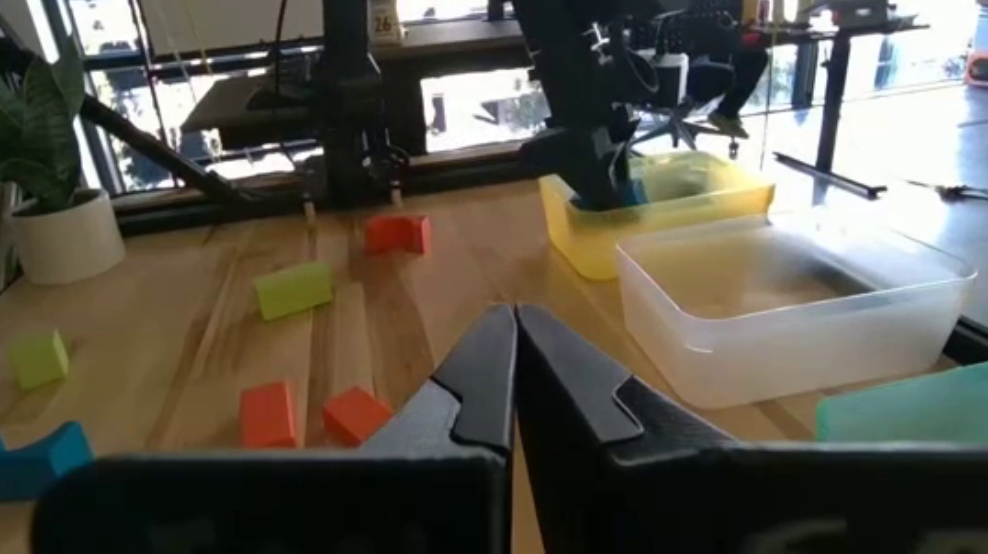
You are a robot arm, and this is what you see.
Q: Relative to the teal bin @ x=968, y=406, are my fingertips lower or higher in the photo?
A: Higher
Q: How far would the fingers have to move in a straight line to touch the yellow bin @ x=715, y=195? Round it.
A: 45 cm
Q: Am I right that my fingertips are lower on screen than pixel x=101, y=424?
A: No
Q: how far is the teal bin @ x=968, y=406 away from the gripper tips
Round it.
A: 28 cm
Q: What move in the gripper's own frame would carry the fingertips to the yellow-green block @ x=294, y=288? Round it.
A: Left 15 cm, down 17 cm, forward 36 cm
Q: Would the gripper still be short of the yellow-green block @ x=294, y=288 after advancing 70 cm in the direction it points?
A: No
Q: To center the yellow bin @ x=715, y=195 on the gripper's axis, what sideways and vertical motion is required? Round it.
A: Right 21 cm, down 10 cm
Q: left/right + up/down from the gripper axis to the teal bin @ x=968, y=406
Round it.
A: Right 22 cm, down 12 cm
